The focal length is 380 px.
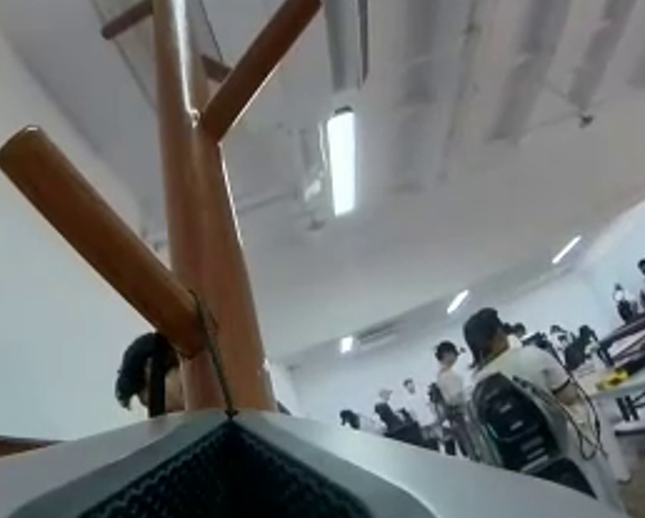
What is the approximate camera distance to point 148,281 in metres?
0.118

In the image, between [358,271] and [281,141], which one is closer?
[281,141]

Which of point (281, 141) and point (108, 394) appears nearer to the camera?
point (108, 394)

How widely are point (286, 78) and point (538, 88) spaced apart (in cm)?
318.2

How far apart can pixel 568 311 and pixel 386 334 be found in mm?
3106

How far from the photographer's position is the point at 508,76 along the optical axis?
10.758ft

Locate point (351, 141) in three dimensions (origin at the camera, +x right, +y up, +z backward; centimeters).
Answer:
(20.0, 75.5, -239.2)

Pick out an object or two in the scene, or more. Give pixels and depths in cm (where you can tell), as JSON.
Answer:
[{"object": "pole", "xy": [196, 206], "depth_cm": 14.9}, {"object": "thin cord", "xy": [213, 351]}]

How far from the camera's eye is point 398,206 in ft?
14.017

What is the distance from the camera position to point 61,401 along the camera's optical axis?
3.681 ft

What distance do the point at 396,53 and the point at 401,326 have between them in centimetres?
453.7

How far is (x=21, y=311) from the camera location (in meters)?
1.039

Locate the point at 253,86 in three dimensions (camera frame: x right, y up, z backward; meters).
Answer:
(-0.033, 0.089, -0.179)

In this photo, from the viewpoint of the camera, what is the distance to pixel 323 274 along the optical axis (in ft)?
13.518

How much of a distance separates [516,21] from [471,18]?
1.984 feet

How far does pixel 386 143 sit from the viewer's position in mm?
3483

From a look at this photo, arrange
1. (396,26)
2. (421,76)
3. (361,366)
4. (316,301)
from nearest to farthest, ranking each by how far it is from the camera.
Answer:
1. (396,26)
2. (421,76)
3. (316,301)
4. (361,366)

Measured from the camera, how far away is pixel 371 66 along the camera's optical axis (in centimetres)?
260.4
